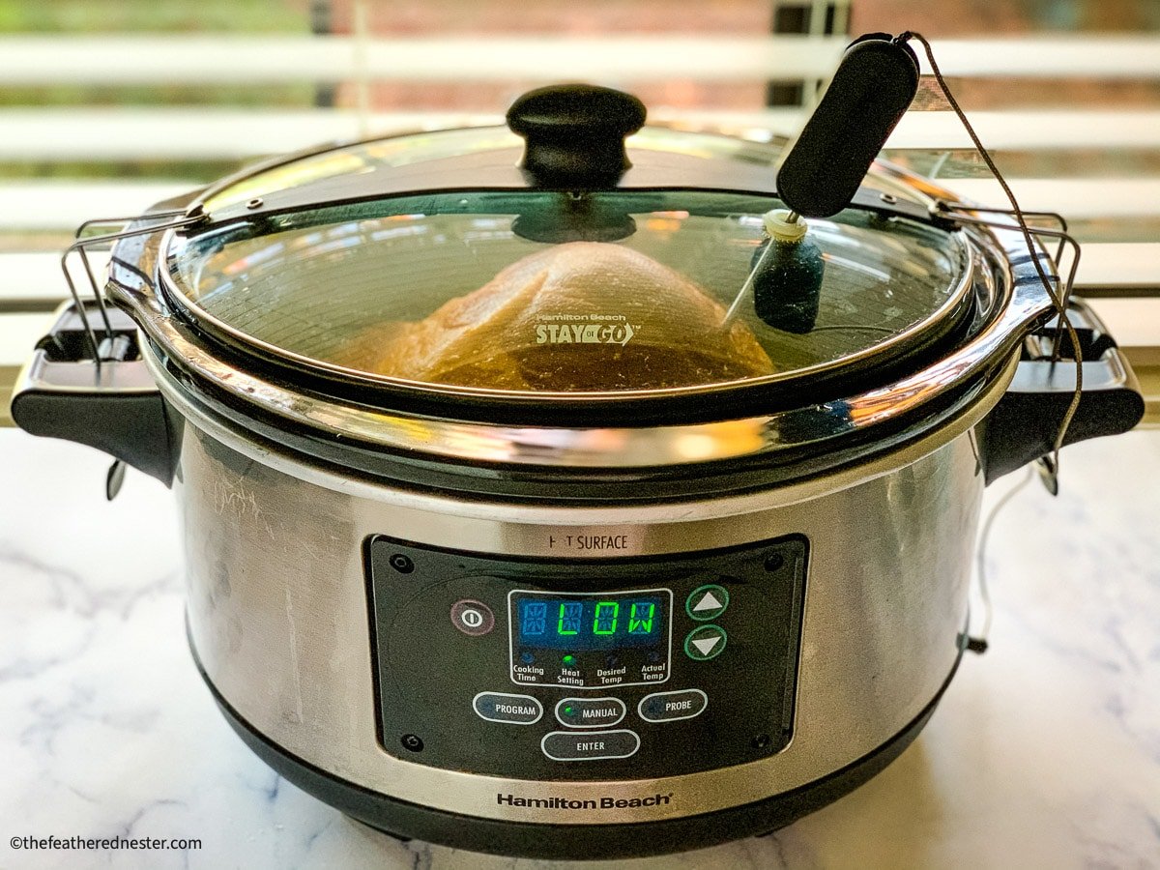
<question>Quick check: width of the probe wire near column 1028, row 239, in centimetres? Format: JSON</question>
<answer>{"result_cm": 0.3}</answer>
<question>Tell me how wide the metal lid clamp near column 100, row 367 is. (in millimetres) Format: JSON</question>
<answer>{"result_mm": 49}</answer>
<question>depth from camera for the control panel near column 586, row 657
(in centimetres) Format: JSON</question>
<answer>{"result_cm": 61.7}</answer>
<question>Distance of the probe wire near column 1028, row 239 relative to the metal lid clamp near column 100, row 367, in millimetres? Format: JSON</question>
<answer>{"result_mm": 369}</answer>
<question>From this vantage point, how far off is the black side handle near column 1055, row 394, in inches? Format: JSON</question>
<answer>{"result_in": 26.9}</answer>
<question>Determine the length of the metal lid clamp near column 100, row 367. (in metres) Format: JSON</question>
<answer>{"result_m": 0.111}</answer>
